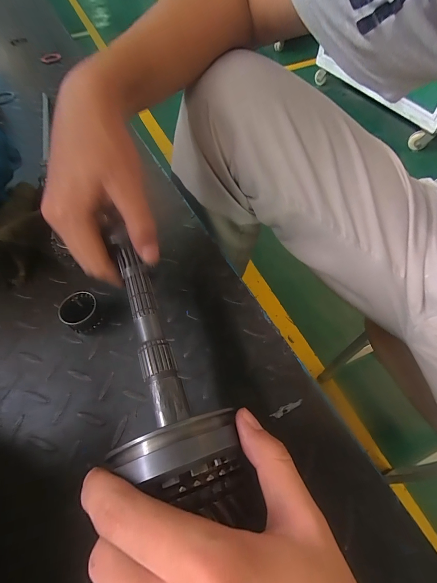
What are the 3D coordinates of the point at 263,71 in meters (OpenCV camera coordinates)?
(0.050, -0.243, 0.316)

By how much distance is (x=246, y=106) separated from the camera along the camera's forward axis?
31.9 cm

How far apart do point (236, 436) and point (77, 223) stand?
0.18 meters

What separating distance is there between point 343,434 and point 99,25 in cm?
286.7

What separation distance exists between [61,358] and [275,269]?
33.65 inches

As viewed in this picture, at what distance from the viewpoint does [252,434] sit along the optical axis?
15.3 centimetres

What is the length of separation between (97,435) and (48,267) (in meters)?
0.19

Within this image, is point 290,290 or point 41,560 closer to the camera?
point 41,560

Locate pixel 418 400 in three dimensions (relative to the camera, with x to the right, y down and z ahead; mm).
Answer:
(324, 176, 461)

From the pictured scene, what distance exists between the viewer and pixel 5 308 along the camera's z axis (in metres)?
0.29

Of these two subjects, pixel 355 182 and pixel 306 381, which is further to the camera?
pixel 355 182

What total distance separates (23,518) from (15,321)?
0.558 ft

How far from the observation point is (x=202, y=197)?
391 mm

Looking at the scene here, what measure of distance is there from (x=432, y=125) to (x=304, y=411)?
1.67 m

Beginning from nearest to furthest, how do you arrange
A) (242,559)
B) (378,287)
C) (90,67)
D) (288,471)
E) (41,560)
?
(242,559)
(288,471)
(41,560)
(90,67)
(378,287)

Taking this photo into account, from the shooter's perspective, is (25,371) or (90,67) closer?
(90,67)

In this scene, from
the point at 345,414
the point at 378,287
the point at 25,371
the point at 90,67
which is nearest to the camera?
the point at 90,67

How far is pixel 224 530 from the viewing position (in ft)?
0.38

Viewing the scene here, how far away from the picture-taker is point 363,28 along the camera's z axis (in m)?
0.24

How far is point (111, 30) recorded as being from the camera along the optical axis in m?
1.78

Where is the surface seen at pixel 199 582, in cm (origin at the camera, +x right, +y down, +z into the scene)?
(-0.7, 10.2, 10.0)

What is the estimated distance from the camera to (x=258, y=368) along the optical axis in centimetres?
24.2

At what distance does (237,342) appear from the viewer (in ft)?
0.84
